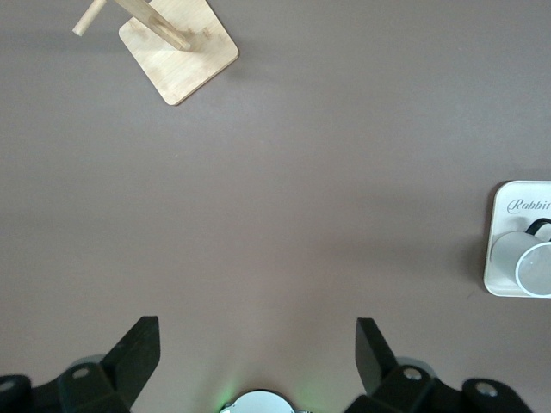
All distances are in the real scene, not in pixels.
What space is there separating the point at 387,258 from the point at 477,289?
18.5 centimetres

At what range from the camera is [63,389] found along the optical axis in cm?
9.8

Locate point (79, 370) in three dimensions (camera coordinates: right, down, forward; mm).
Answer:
(-63, 51, 104)

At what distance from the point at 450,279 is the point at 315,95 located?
435 mm

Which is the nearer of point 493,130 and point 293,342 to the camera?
point 493,130

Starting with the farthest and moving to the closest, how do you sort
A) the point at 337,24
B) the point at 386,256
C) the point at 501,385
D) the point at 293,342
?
the point at 293,342, the point at 386,256, the point at 337,24, the point at 501,385

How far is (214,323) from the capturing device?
69.4cm

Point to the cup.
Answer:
(527, 265)

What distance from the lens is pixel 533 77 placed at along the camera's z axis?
1.854 feet

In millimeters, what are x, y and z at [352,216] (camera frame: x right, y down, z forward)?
(141, 12, 632)

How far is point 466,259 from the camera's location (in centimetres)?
63.3

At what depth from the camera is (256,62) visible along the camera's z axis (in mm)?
592

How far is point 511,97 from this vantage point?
0.574 m

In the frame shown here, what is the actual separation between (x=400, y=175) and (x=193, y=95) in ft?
1.341

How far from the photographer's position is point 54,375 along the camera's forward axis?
2.447ft

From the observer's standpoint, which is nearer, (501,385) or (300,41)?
(501,385)

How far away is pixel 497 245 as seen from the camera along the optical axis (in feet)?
2.004

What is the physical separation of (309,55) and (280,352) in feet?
1.912
